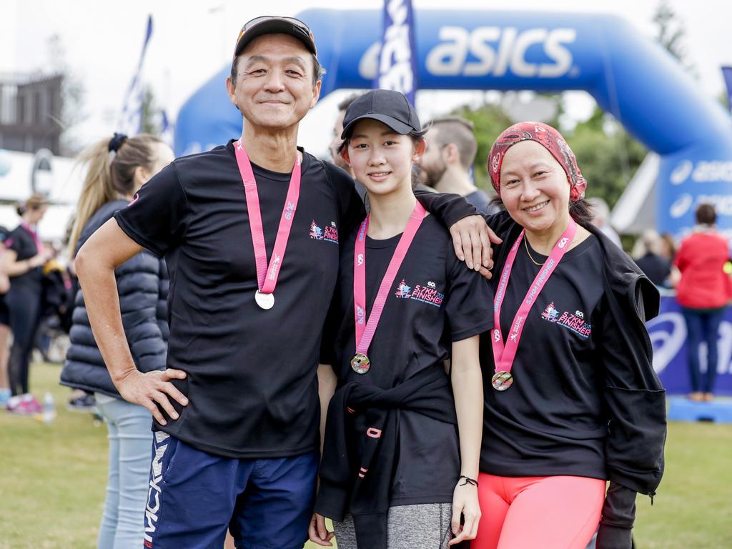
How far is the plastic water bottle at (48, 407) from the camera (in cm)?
830.5
